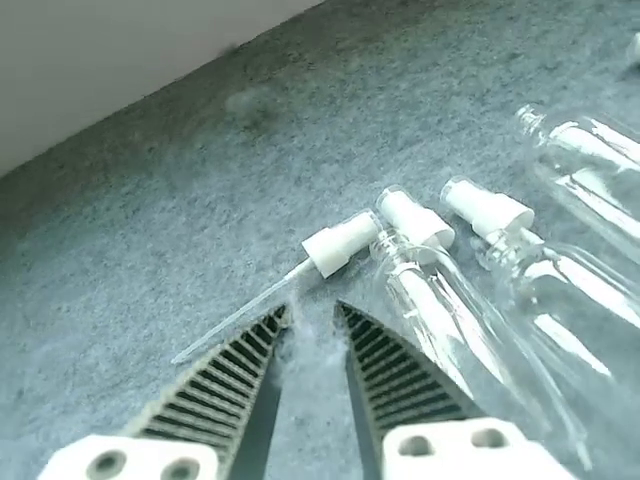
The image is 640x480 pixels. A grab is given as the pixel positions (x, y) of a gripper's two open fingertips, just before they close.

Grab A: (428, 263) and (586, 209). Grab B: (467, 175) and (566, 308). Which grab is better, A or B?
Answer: B

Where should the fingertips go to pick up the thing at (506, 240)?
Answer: [[471, 279], [549, 213]]

